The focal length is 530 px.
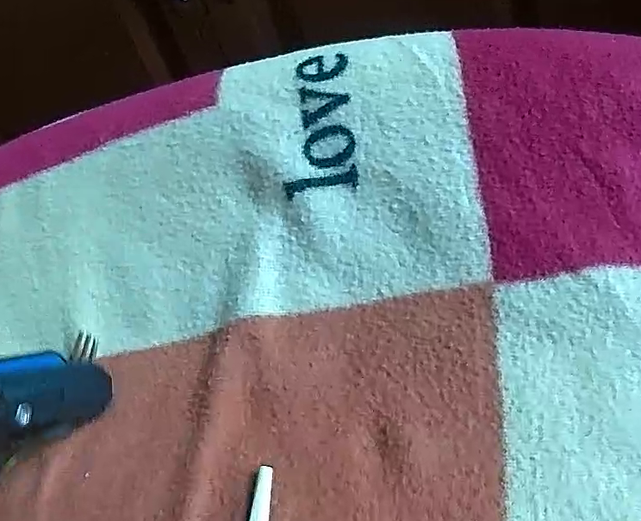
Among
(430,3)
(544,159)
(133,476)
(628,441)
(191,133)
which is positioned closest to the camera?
(628,441)

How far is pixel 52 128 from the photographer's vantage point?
0.210 m

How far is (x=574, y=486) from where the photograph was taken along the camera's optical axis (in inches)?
4.40

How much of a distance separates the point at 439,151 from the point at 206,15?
0.479 meters

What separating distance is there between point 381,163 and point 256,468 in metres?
0.102

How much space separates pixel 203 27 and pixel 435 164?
486mm

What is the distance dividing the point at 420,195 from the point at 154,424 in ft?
0.356

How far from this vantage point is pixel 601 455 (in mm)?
115

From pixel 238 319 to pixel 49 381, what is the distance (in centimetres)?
6.1

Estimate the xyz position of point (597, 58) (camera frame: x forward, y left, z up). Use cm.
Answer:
(16.5, -10.0, 8.0)

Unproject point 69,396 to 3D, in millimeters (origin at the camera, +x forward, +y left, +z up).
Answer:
(140, 74, -37)

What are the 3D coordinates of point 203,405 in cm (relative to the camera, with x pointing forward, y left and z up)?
(14.9, 3.4, -4.2)

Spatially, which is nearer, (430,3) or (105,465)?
(105,465)

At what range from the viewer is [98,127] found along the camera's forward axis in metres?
0.201

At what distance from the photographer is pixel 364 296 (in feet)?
0.525

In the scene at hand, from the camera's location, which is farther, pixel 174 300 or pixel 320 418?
pixel 174 300

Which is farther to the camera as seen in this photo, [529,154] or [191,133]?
[191,133]

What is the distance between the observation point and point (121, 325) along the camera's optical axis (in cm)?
17.8

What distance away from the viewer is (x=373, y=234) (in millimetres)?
166

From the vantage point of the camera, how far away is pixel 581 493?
0.110 m

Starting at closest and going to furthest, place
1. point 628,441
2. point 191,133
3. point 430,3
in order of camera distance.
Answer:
point 628,441, point 191,133, point 430,3

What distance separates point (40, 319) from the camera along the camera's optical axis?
187 mm

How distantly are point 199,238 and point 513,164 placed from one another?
10.7 centimetres
